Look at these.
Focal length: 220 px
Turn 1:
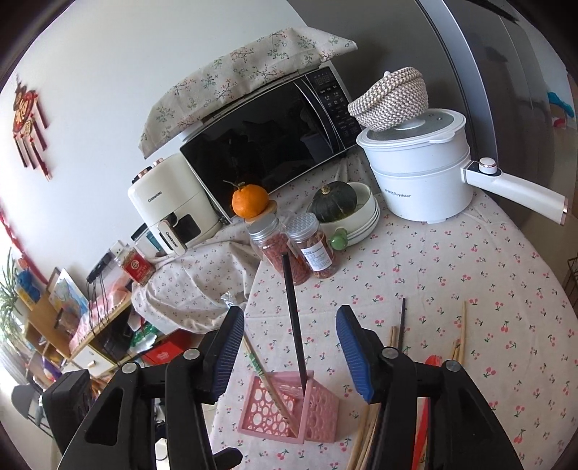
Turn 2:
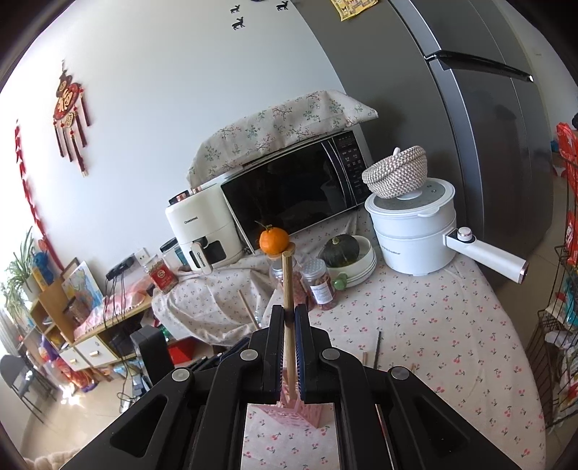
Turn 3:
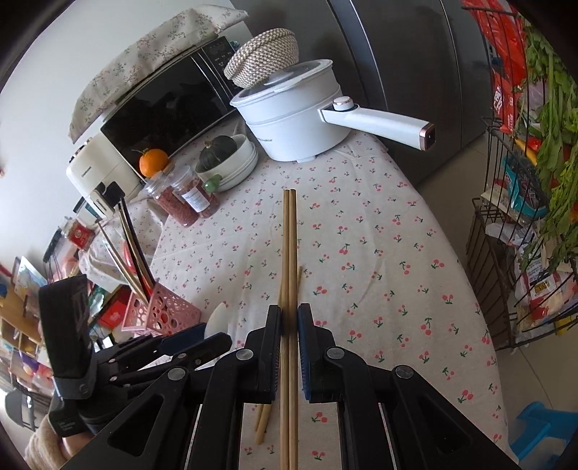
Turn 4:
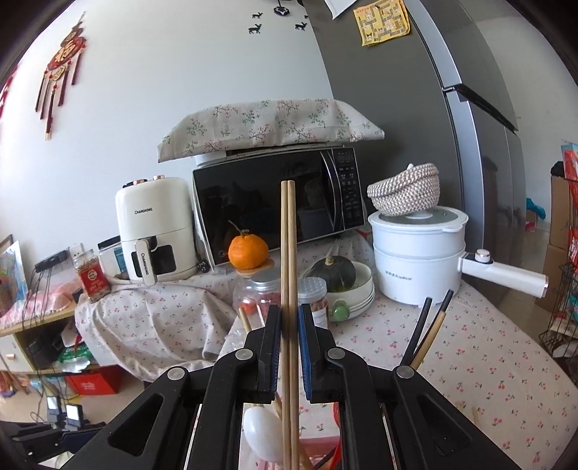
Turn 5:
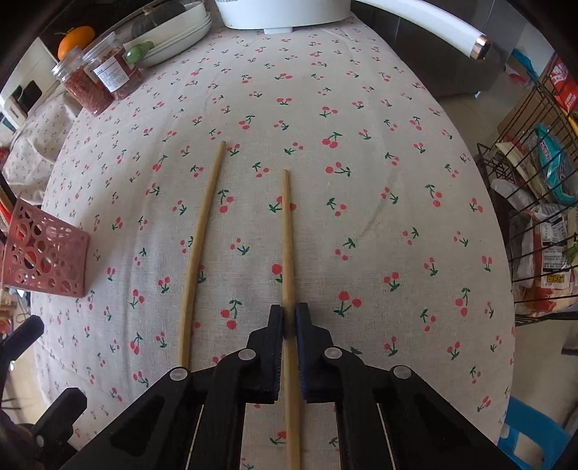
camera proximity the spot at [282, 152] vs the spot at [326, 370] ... The spot at [326, 370].
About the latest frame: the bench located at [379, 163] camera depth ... 14.3 cm.
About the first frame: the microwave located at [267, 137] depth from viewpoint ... 49.9 cm.
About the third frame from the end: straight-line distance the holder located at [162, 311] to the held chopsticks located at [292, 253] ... 22.8 cm.
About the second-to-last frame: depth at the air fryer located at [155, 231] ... 50.3 cm.
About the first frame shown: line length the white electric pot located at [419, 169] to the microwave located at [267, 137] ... 36.5 cm.
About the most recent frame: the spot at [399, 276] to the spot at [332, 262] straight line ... 4.3 cm.
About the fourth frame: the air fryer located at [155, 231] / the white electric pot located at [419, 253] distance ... 60.8 cm.
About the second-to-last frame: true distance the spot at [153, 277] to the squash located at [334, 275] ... 42.6 cm.
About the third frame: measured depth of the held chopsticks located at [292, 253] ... 14.2 cm.
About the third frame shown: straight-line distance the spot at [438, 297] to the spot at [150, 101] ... 75.6 cm.
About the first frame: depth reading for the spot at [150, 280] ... 66.5 cm.
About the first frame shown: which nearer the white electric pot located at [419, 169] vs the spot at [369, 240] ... The white electric pot located at [419, 169].
